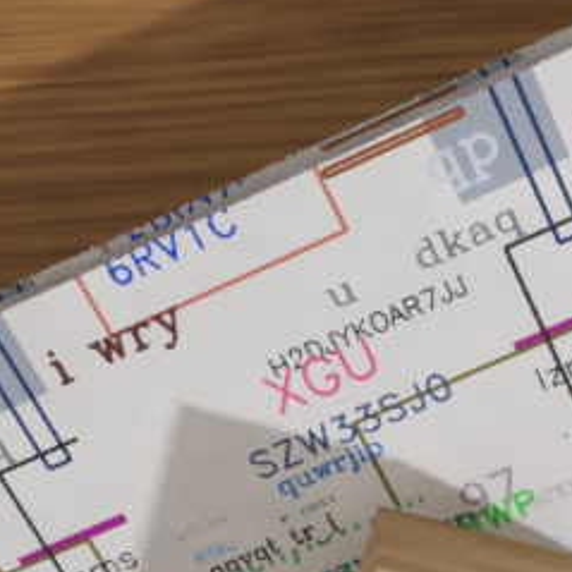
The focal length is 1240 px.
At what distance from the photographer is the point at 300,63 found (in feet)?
0.809

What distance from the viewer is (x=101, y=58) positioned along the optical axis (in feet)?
0.819

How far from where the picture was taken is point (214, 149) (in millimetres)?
254

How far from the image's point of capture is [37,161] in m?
0.257

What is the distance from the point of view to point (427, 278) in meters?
0.235

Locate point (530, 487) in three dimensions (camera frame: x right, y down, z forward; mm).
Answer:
(49, 41, 248)

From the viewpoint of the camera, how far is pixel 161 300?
0.241m

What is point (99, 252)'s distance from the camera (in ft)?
0.858

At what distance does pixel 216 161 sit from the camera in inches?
10.01

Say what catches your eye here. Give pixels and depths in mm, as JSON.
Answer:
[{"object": "book", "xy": [472, 386], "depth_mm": 242}]
